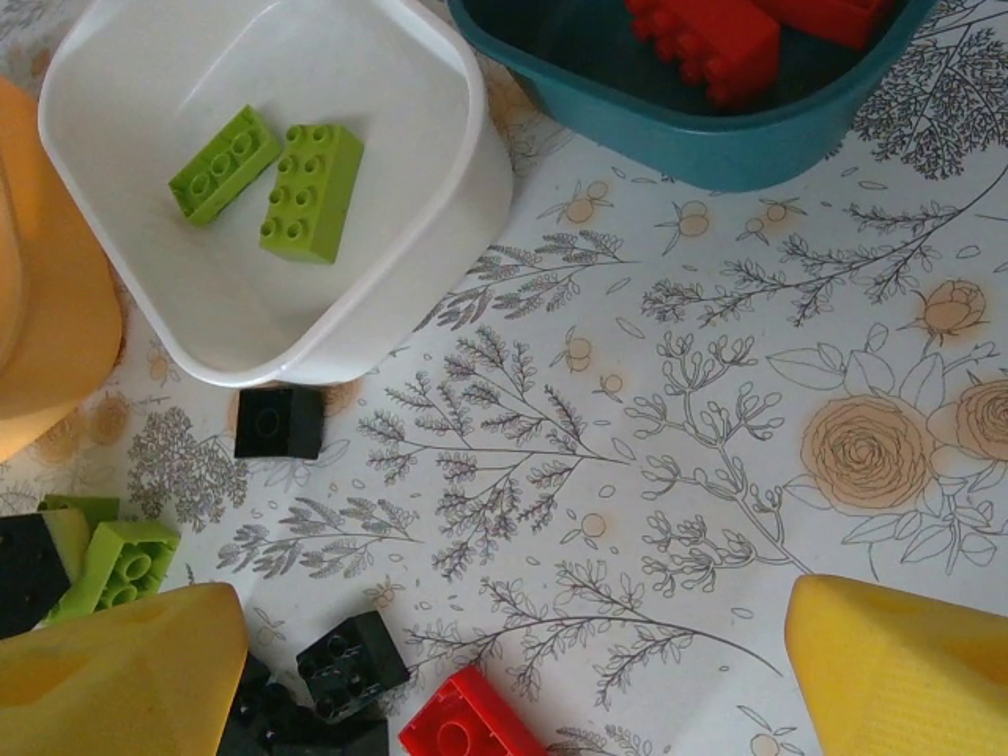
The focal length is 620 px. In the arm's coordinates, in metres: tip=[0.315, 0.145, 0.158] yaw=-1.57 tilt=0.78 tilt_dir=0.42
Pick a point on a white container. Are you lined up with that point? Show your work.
White container: pixel (148, 74)
Where the gripper would land if lowered vertically: (662, 567)
Error right in the image: about -0.250 m
Error up in the image: about 0.262 m
Image right, in the arm's axes = (cos(yaw), sin(yaw)) = (cos(-1.57), sin(-1.57)) = (0.001, -1.000)
Image up, in the arm's axes = (-sin(yaw), cos(yaw)) = (1.000, 0.001)
Move = error right * image right + error up * image up = -0.250 * (0.001, -1.000) + 0.262 * (1.000, 0.001) = (0.262, 0.250) m
Goal = tip + move = (0.315, 0.145) + (0.262, 0.250) = (0.577, 0.395) m
Length of the move = sqrt(0.262^2 + 0.250^2) = 0.362 m
Lined up (within 0.02 m)? 0.362 >= 0.02, so no
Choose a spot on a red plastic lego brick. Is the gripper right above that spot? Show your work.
Red plastic lego brick: pixel (722, 43)
Where the gripper would land if lowered vertically: (662, 567)
Error right in the image: about 0.042 m
Error up in the image: about 0.179 m
Image right, in the arm's axes = (cos(yaw), sin(yaw)) = (cos(-1.57), sin(-1.57)) = (0.001, -1.000)
Image up, in the arm's axes = (-sin(yaw), cos(yaw)) = (1.000, 0.001)
Move = error right * image right + error up * image up = 0.042 * (0.001, -1.000) + 0.179 * (1.000, 0.001) = (0.179, -0.042) m
Goal = tip + move = (0.315, 0.145) + (0.179, -0.042) = (0.494, 0.103) m
Length of the move = sqrt(0.179^2 + (-0.042)^2) = 0.184 m
Lined up (within 0.02 m)? 0.184 >= 0.02, so no
